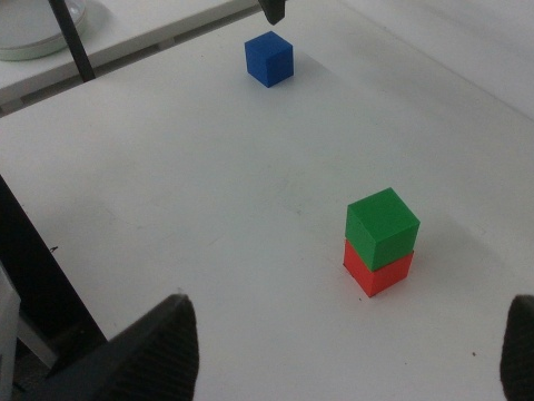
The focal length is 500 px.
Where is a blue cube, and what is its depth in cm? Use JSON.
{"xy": [267, 58], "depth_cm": 69.9}
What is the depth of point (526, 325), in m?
0.106
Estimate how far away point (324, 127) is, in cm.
68.6
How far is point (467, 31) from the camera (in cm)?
72.0
